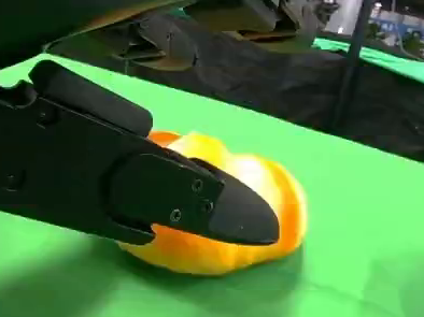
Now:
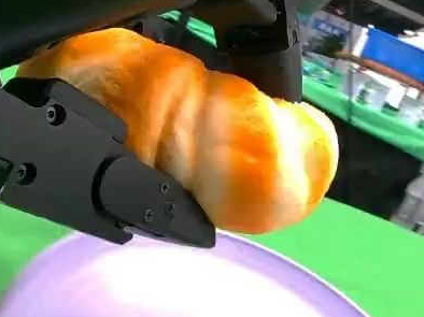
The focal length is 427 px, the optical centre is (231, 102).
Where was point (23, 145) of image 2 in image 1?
on the gripper
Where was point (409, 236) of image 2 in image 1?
out of view
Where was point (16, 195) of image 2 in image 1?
on the gripper
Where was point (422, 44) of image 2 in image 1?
out of view
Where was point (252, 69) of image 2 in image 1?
out of view
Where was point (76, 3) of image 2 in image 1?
on the gripper
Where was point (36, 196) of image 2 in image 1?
on the gripper
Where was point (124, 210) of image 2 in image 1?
on the gripper
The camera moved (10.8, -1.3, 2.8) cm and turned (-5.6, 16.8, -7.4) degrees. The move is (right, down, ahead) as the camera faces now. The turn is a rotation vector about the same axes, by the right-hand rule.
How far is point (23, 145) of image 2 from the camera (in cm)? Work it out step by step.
In image 1: it moves with the camera, so can't triangulate
Depth by eye ≈ 7.8 cm
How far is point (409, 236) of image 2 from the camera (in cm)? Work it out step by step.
In image 1: out of view, so can't triangulate
Depth by eye ≈ 48.4 cm
